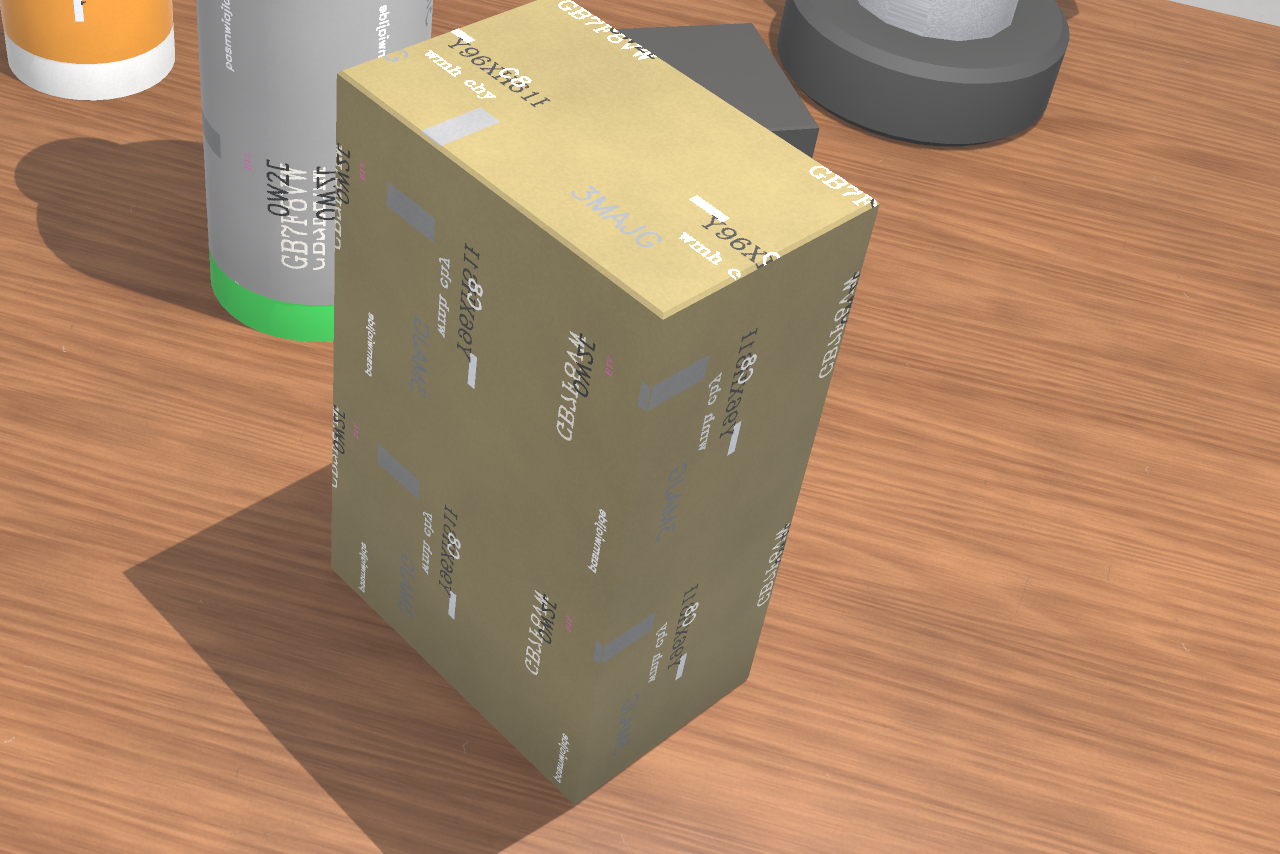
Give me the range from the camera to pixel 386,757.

Roughly 428 mm.

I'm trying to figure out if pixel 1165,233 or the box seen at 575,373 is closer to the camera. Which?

The box seen at 575,373 is nearer the lens.

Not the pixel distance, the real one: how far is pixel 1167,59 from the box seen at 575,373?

483 mm

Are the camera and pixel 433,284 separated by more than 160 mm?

yes

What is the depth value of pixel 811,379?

Estimated at 379 mm.

